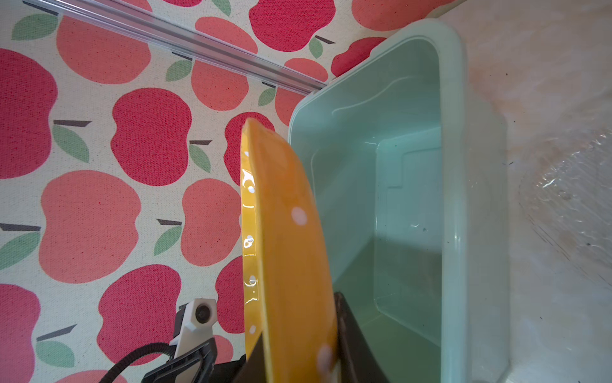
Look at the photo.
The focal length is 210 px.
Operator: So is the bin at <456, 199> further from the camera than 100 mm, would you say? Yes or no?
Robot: yes
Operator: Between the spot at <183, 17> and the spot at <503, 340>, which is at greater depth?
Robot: the spot at <183, 17>
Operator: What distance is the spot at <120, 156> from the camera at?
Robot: approx. 406 mm
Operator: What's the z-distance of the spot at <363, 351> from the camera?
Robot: approx. 63 mm
